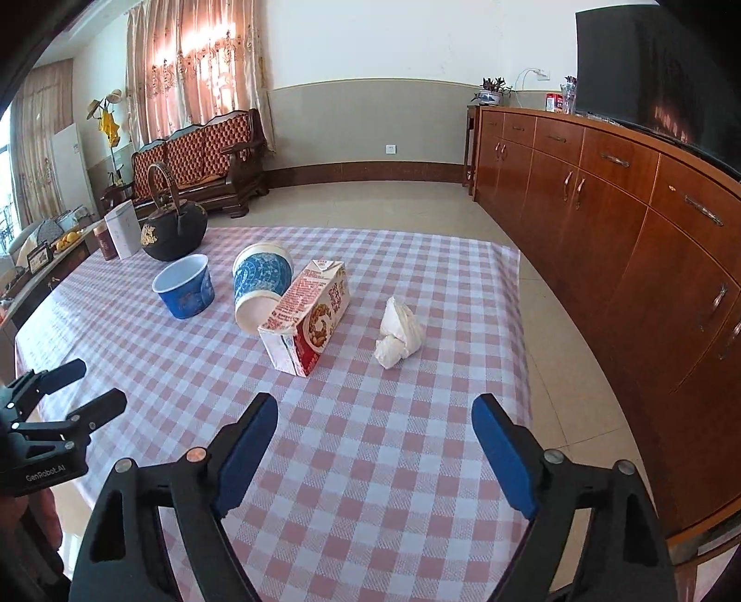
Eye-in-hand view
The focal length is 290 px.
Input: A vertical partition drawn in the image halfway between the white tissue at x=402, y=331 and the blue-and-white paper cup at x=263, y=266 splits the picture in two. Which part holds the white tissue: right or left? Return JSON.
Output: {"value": "right"}
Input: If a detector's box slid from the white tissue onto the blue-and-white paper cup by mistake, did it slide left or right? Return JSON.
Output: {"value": "left"}
